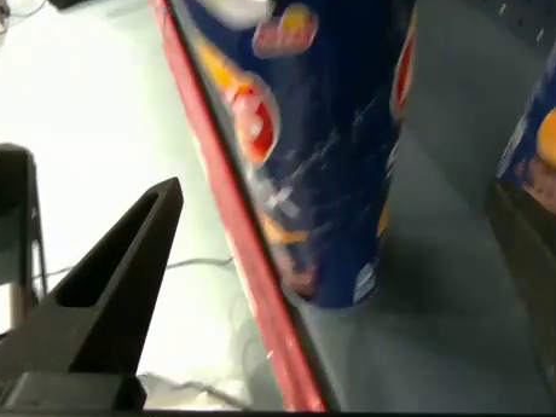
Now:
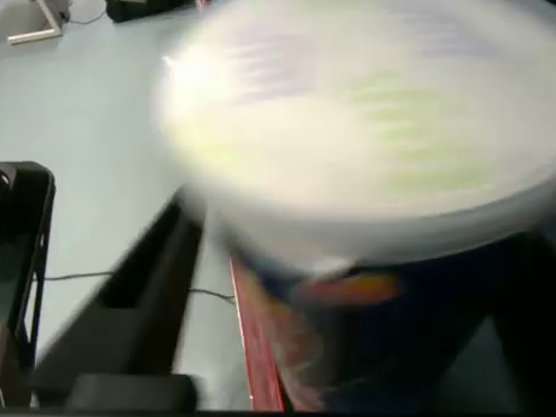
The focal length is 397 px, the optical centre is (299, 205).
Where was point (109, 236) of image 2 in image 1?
[97, 223]
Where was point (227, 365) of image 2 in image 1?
[234, 324]
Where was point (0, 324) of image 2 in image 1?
[14, 283]
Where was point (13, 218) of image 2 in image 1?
[2, 194]
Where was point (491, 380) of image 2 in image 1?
[444, 236]
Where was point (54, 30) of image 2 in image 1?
out of view
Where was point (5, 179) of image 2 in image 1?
out of view
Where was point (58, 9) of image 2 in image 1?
out of view
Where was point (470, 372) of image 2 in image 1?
[427, 233]
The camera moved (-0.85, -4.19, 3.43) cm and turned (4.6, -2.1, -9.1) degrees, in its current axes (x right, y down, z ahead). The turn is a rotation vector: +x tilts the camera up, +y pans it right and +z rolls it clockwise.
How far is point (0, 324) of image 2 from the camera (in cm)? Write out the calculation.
Same point in image 1: (14, 283)
Lens distortion: small
Without the rotation = (14, 283) rotated by (-4.6, 2.1, 9.1) degrees = (21, 269)
Parallax in y = 269 − 324 = -55 px
Pixels from centre = 269 − 205 = 64 px
Depth = (focal length × move down − pixels from centre × move ahead) / parallax = (397 × (-4.19) − 64 × 3.43) / (-55) = (-1663.43 − 219.52) / (-55) = -1882.95 / (-55) = 34.2 cm
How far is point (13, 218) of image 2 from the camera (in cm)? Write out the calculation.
Same point in image 1: (2, 194)
Lens distortion: small
Without the rotation = (2, 194) rotated by (-4.6, 2.1, 9.1) degrees = (28, 181)
Parallax in y = 181 − 218 = -37 px
Pixels from centre = 181 − 205 = -24 px
Depth = (focal length × move down − pixels from centre × move ahead) / parallax = (397 × (-4.19) − (-24) × 3.43) / (-37) = (-1663.43 − (-82.32)) / (-37) = -1581.11 / (-37) = 42.7 cm
